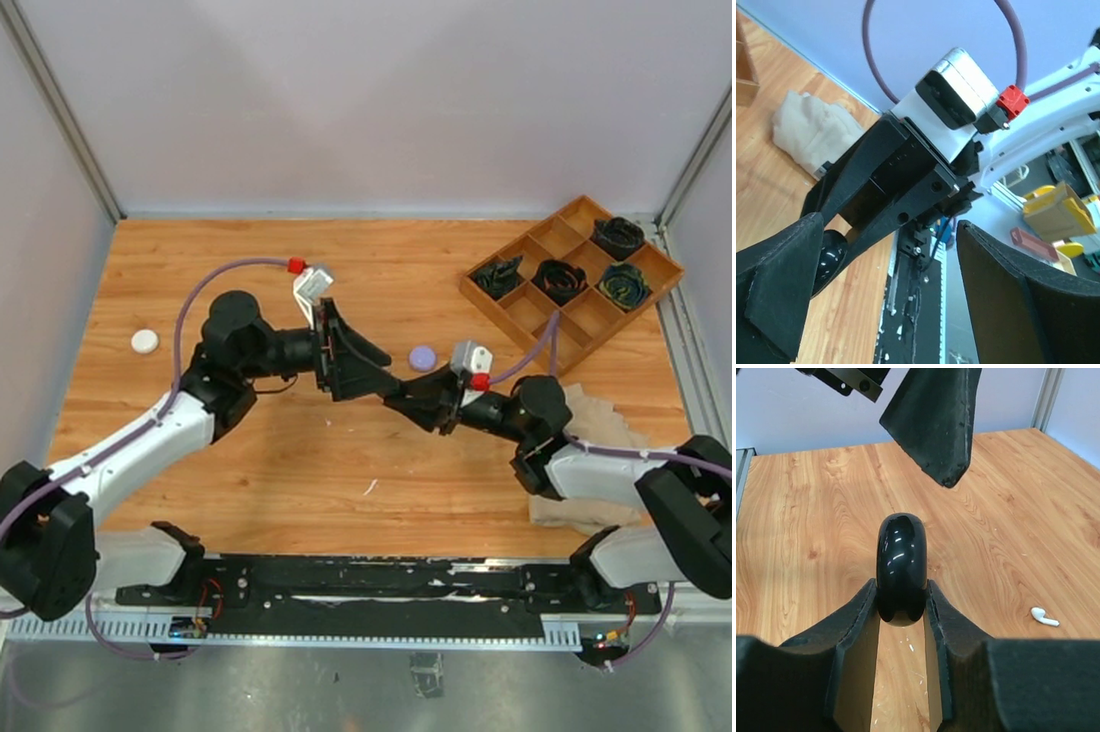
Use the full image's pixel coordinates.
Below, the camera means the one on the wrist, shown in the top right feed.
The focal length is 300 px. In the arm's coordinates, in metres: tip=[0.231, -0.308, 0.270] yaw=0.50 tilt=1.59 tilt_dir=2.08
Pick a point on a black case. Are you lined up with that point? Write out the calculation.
Black case: pixel (828, 258)
Where the gripper would land, going straight down: (840, 258)
Gap right in the image ~ -0.007 m
Gap up in the image ~ -0.003 m
Image right, in the arm's axes = (cos(yaw), sin(yaw)) = (cos(0.50), sin(0.50)) = (0.878, 0.479)
Image up, in the arm's axes = (-sin(yaw), cos(yaw)) = (-0.479, 0.878)
Move = gap right * image right + gap up * image up = -0.007 * (0.878, 0.479) + (-0.003) * (-0.479, 0.878) = (-0.005, -0.006) m
New position = tip + move = (0.231, -0.308) + (-0.005, -0.006) = (0.226, -0.314) m
Length of the move = sqrt((-0.005)**2 + (-0.006)**2) = 0.008 m
Lined up (within 0.02 m)? 0.008 < 0.02, so yes
